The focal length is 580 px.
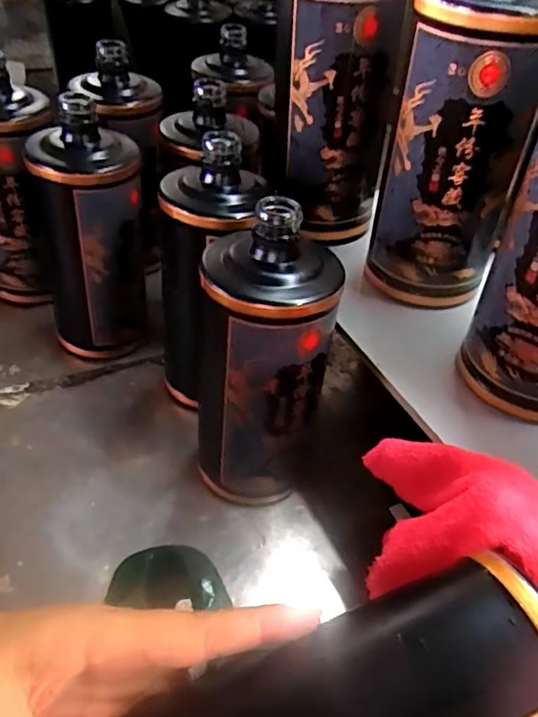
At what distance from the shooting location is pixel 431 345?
369 mm

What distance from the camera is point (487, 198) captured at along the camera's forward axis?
1.124 feet

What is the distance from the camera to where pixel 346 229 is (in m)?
0.446

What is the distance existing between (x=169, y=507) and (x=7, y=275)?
0.284m

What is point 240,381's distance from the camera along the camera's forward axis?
330 mm

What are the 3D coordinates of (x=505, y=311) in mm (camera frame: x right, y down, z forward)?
(119, -23, 295)

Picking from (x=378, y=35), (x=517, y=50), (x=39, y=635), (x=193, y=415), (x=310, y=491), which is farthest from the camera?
(x=193, y=415)

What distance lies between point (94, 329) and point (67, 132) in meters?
0.148

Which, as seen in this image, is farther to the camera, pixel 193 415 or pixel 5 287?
pixel 5 287

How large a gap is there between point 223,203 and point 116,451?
194 millimetres

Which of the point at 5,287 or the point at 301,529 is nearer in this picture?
the point at 301,529

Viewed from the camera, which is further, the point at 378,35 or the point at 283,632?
the point at 378,35

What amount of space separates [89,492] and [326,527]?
0.548 feet

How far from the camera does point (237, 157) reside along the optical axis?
1.265ft

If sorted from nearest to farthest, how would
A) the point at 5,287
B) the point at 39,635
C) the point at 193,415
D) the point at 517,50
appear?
the point at 39,635
the point at 517,50
the point at 193,415
the point at 5,287

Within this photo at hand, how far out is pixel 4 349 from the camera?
1.648 feet

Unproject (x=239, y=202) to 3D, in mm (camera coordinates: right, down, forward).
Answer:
(-19, -99, 382)

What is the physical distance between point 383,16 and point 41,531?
14.86 inches

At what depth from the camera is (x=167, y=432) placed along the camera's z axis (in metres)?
0.449

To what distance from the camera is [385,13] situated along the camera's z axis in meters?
0.355

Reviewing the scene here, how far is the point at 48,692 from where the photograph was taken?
185 millimetres

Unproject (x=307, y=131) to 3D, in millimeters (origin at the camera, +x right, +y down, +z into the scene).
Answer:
(26, -149, 400)

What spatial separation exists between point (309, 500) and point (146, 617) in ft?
0.714
